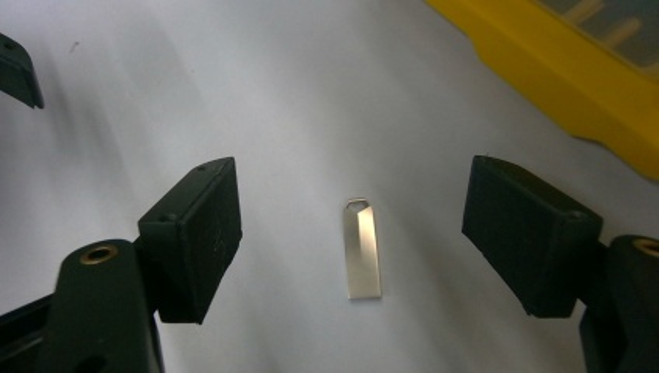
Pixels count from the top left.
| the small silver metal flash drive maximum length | 4 cm |
